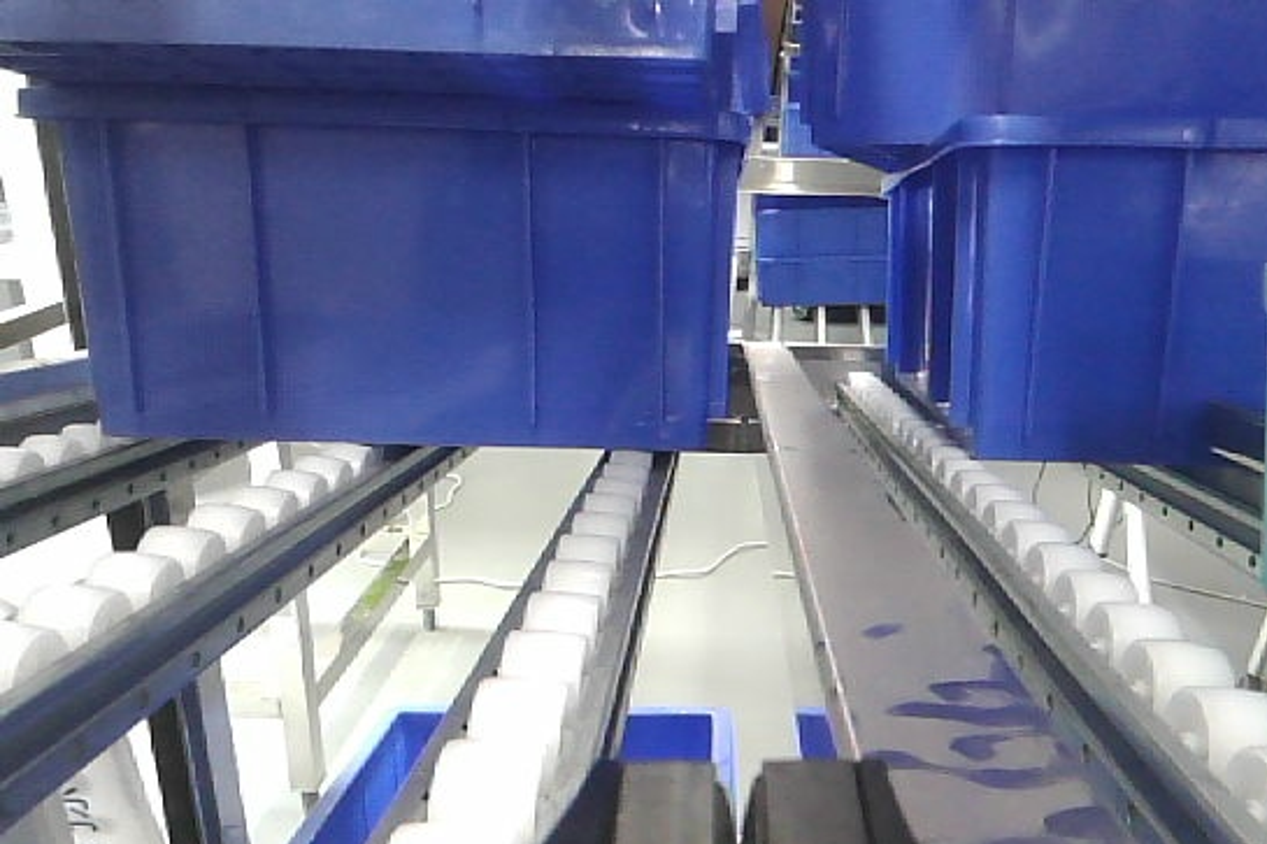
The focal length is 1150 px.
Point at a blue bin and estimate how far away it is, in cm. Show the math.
Position in the image: (1093, 303)
Edge pixels: (1186, 461), (1191, 124)
Size in pixels = sqrt((1191 - 1186)^2 + (461 - 124)^2) = 337 px
Actual size: about 16.3 cm
Depth = focal length * actual size / size in pixels = 1150 * 16.3 / 337 = 55.6 cm
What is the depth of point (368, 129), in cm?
55.2
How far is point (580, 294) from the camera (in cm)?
58.3
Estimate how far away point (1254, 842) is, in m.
0.248
